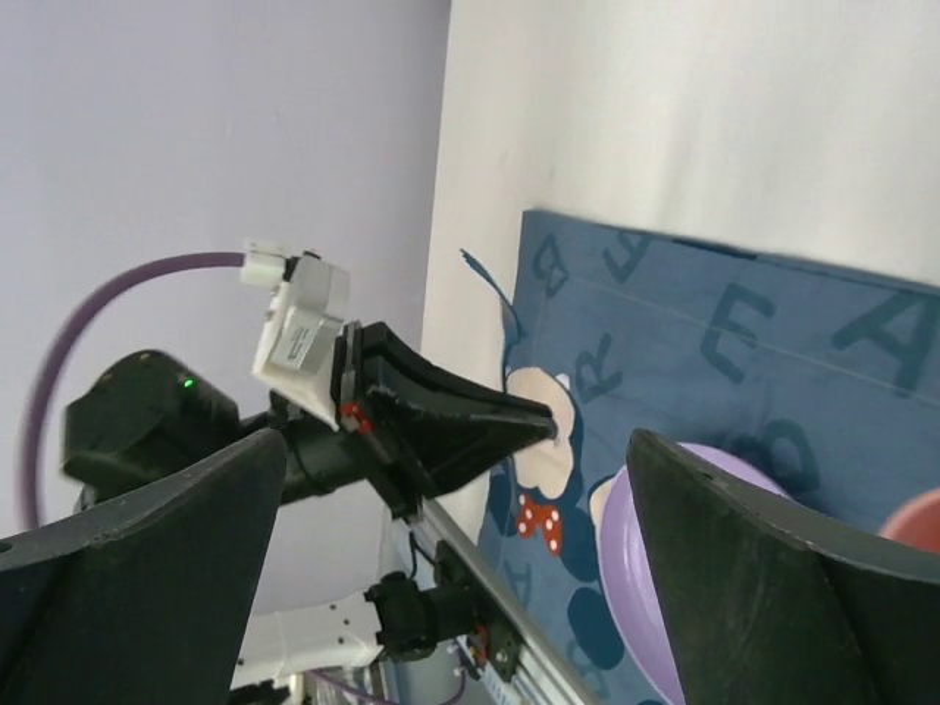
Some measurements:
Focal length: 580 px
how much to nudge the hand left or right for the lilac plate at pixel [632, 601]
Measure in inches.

Should be 5.3 inches to the right.

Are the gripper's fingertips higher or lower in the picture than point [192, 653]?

The gripper's fingertips are higher in the picture.

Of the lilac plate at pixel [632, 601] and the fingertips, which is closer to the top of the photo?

The fingertips are closer to the top edge than the lilac plate at pixel [632, 601].

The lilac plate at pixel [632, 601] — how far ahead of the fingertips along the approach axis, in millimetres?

Around 64 millimetres to go.

